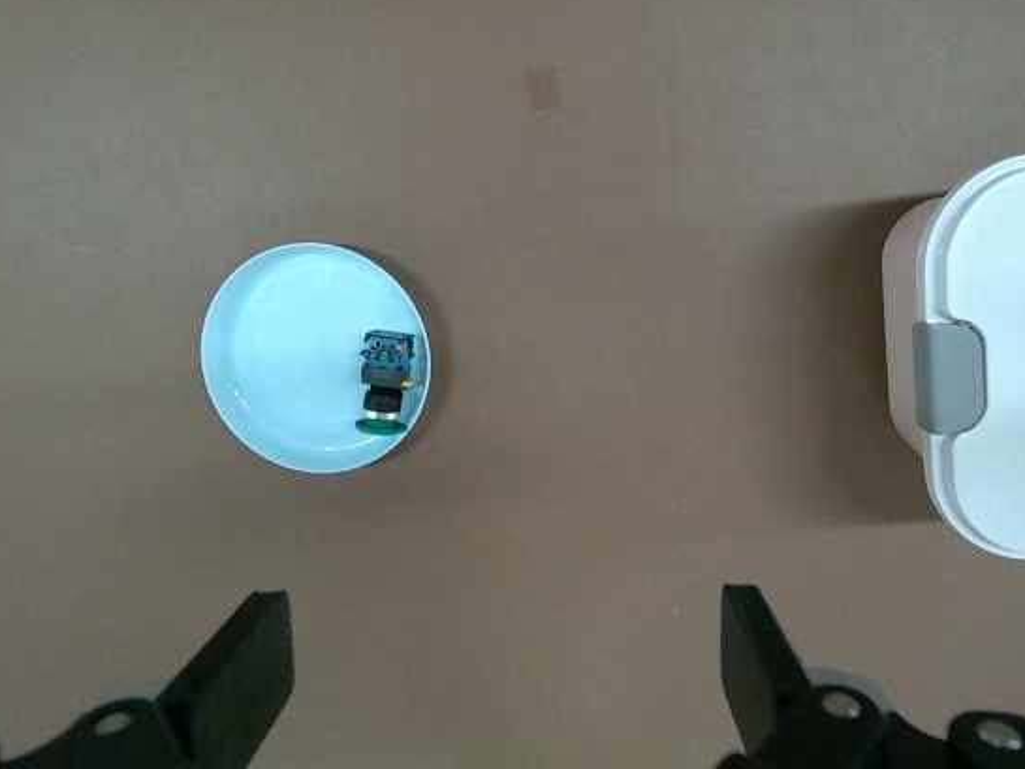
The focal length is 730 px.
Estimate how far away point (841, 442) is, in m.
0.572
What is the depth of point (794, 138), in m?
0.540
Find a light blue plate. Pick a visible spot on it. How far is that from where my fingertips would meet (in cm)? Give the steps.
Where the fingertips would meet: at (511, 601), depth ~ 16.4 cm
Light blue plate: at (290, 318), depth ~ 58.3 cm
Ahead = object depth - fingertip depth = 58.3 - 16.4 = 41.9 cm
Right of the fingertips ~ -20.3 cm
Down from the fingertips ~ -6.8 cm
Total distance = sqrt(ahead**2 + right**2 + down**2) = sqrt(41.9**2 + (-20.3)**2 + (-6.8)**2) = 47.1 cm
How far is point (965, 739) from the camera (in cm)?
9.5
